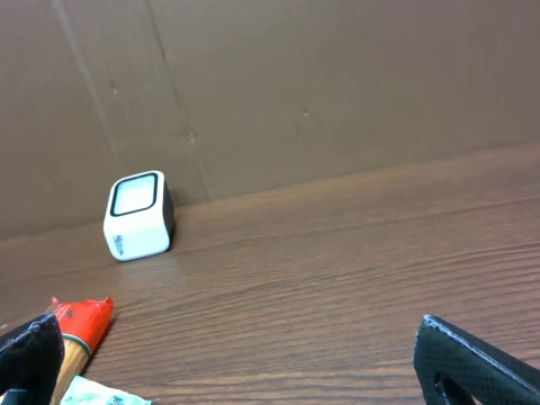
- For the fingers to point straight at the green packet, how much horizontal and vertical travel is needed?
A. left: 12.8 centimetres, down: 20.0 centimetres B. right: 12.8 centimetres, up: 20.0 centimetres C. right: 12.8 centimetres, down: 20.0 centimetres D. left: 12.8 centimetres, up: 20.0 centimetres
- A
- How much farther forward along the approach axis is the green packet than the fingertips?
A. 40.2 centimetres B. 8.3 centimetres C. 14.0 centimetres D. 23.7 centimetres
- C
